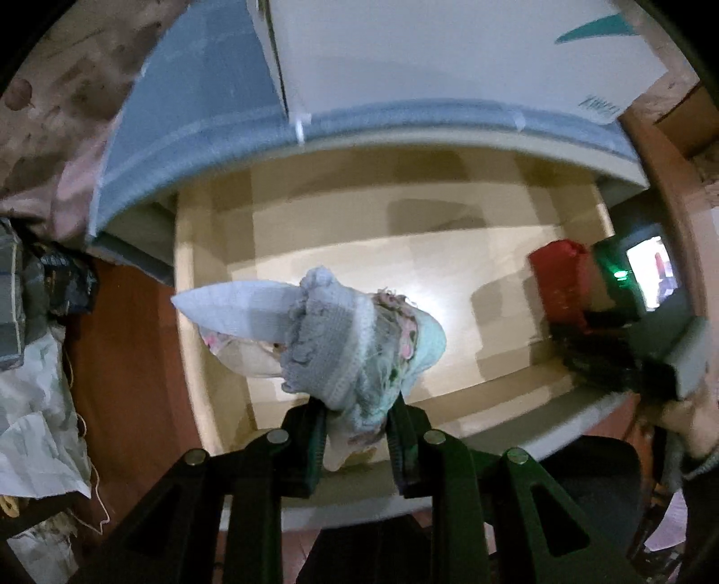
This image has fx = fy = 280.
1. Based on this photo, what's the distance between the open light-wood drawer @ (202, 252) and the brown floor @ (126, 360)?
About 63.4 cm.
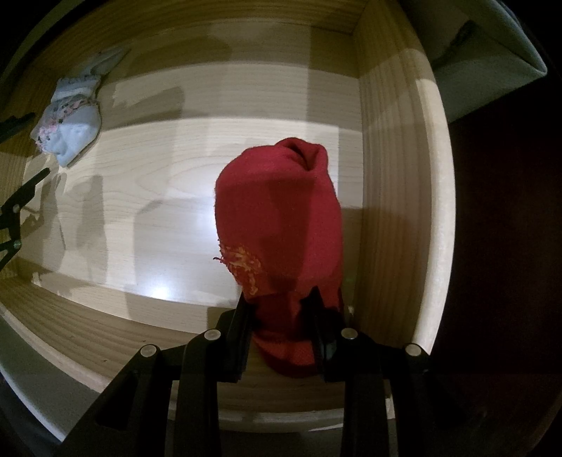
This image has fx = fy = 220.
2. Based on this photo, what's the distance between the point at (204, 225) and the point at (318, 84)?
About 14.2 cm.
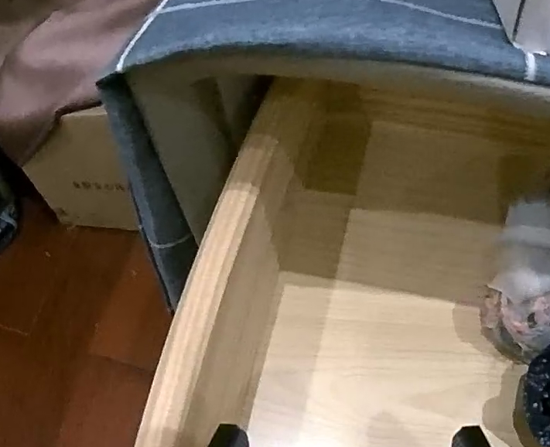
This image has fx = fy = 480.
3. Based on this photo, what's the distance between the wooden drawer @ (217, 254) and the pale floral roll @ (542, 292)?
About 14.8 cm.
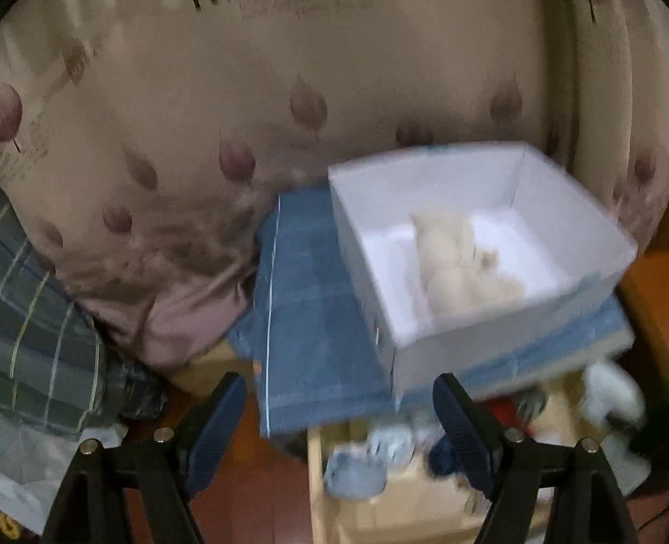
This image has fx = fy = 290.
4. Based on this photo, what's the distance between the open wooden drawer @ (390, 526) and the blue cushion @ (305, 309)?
About 31.8 cm.
